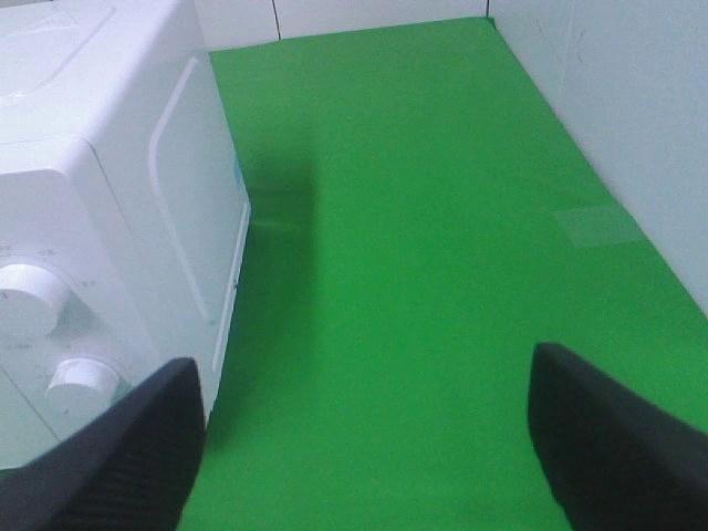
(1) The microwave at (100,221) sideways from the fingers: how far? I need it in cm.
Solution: left by 12.1 centimeters
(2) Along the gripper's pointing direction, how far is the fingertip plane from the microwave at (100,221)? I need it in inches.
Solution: 6.3 inches
